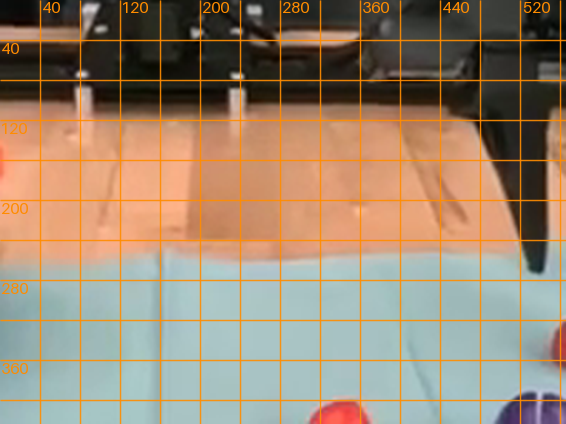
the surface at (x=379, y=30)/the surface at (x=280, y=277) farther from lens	the surface at (x=280, y=277)
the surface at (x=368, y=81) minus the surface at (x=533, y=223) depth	30.4 centimetres
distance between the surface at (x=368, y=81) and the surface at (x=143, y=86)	16.0 centimetres
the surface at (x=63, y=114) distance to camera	64.8 centimetres
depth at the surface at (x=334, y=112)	67.1 centimetres
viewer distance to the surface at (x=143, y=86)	66.3 centimetres
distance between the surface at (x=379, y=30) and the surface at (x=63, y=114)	34.6 centimetres
